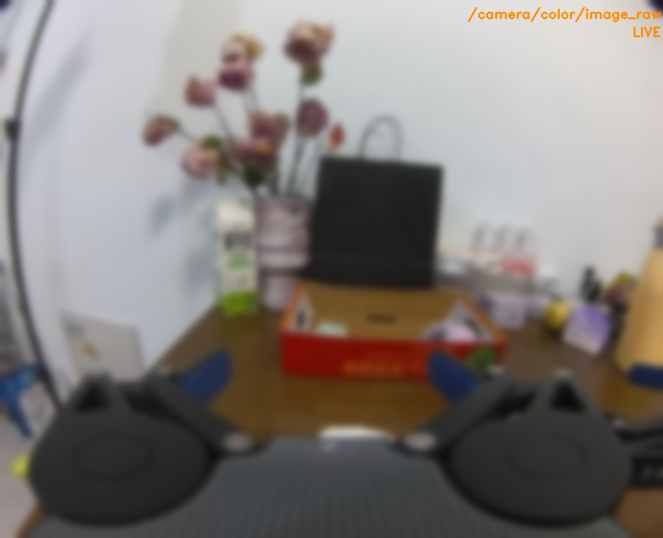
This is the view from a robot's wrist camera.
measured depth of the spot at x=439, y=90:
0.610 metres
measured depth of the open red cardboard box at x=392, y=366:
0.407 metres
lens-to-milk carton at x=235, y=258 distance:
0.583 metres
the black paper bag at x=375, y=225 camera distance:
0.601 metres
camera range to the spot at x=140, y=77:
0.621 metres
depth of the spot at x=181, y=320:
0.806 metres
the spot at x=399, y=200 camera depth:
0.583 metres
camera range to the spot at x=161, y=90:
0.634 metres
